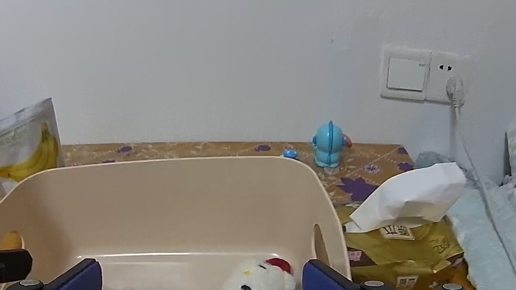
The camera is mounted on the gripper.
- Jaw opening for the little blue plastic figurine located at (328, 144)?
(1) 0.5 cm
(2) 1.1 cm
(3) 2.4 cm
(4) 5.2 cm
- 4
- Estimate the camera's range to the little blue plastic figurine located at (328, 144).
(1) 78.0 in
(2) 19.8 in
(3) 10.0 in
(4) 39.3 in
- 2
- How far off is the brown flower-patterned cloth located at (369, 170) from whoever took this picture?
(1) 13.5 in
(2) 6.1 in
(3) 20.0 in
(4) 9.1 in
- 3
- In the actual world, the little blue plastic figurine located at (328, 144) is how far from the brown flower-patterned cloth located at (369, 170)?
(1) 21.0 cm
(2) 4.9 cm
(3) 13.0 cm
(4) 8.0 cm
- 4
